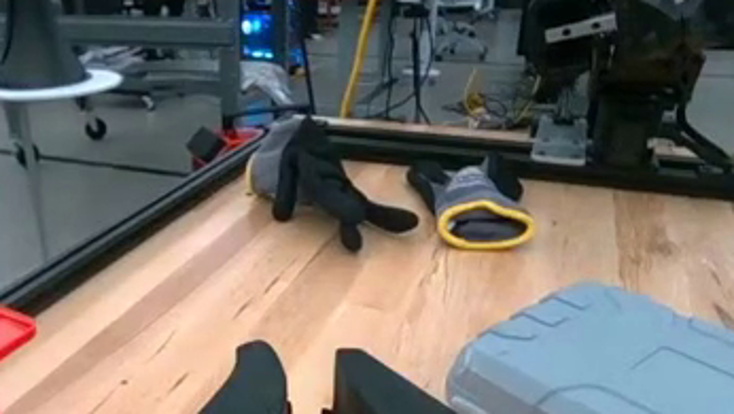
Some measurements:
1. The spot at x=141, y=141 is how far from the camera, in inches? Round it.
151
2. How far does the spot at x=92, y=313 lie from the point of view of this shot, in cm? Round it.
42
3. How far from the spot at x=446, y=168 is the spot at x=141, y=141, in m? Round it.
3.38
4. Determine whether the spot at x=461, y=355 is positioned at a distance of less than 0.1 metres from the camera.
no
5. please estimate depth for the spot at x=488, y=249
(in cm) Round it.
54
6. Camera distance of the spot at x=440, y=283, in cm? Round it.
48
